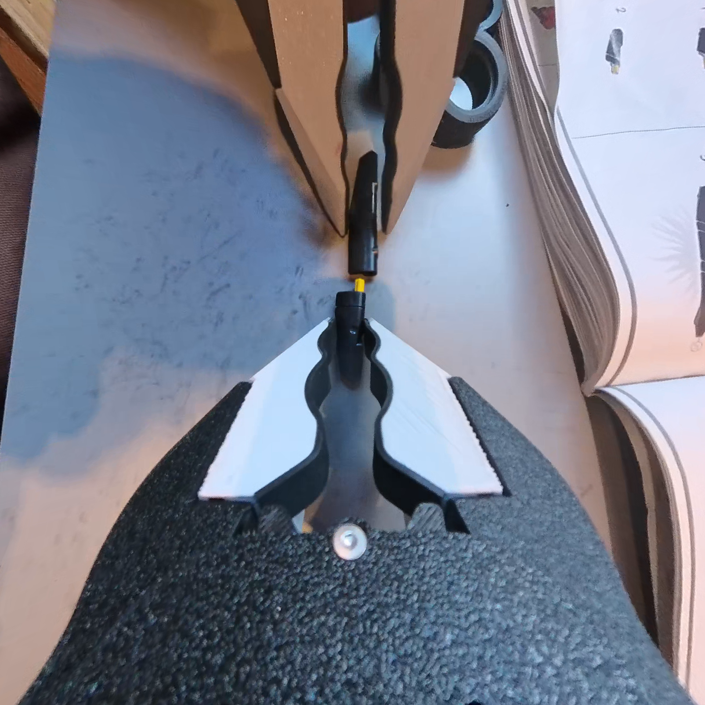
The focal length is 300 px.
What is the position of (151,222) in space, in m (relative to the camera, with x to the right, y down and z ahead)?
(-0.111, -0.072, 0.164)

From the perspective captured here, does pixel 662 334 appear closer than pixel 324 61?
No

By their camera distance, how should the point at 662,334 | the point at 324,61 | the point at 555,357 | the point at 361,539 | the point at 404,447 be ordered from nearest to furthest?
1. the point at 361,539
2. the point at 404,447
3. the point at 324,61
4. the point at 662,334
5. the point at 555,357

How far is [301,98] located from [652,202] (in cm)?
16.1

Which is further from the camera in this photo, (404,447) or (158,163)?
(158,163)

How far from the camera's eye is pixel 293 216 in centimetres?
16.5

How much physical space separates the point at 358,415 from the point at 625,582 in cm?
14.3

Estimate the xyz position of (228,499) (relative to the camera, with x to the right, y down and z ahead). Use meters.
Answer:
(-0.026, 0.031, 0.062)

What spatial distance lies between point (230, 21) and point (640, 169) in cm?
24.9

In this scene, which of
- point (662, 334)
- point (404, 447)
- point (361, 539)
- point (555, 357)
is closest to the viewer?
point (361, 539)

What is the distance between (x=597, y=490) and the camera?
0.142 metres

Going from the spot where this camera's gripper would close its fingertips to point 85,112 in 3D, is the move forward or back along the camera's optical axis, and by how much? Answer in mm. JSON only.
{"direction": "forward", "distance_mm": 21}

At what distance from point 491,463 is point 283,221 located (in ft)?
0.506

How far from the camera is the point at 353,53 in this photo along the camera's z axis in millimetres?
181

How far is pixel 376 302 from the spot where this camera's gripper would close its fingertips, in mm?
19

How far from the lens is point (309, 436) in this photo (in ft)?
0.250

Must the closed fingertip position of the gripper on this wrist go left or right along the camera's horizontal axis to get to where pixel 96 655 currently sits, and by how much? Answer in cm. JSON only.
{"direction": "left", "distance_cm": 3.4}

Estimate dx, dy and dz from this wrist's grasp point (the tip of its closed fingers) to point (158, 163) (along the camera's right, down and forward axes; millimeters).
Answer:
(-111, -94, 17)

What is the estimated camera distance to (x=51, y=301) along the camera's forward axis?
0.156 metres

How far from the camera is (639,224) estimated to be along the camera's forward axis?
0.132m

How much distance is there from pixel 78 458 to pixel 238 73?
23.2cm

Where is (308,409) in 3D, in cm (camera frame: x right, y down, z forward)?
(-1.3, 1.6, 8.4)

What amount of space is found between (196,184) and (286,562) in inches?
7.55

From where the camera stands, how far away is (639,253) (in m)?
0.127

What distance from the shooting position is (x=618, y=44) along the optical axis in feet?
0.539

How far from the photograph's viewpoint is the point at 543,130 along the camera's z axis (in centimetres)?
15.4

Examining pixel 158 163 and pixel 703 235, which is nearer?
pixel 703 235
